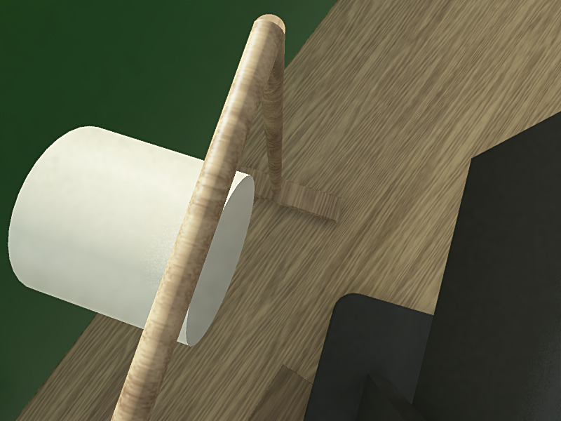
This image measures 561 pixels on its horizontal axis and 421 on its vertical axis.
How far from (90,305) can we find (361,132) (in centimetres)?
40.1

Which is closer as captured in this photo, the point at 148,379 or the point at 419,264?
the point at 148,379

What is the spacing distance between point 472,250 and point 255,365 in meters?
0.272

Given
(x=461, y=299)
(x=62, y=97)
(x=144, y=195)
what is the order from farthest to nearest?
(x=62, y=97), (x=461, y=299), (x=144, y=195)

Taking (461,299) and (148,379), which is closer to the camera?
(148,379)

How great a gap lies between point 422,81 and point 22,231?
482 millimetres

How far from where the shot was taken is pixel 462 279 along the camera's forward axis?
36.5 cm

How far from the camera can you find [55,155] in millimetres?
187

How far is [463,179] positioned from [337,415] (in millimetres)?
312

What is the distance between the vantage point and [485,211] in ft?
1.175

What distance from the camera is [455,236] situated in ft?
1.334

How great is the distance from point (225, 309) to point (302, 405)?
13.9 cm

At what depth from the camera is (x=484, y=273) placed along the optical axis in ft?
1.080

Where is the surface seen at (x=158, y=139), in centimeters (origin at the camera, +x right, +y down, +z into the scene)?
(-21.0, -12.2, 72.3)

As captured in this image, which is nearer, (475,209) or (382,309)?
(475,209)

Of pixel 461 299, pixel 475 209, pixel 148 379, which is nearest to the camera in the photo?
pixel 148 379

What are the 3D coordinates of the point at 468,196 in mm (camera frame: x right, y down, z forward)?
(180, -14, 403)

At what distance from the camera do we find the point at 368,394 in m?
0.448

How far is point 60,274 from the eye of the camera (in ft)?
0.602

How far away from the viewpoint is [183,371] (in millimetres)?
486

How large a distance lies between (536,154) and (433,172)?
0.690 ft

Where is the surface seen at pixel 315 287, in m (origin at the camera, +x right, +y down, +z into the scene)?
(0.041, 0.090, 0.497)

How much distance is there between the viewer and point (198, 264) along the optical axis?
139 millimetres
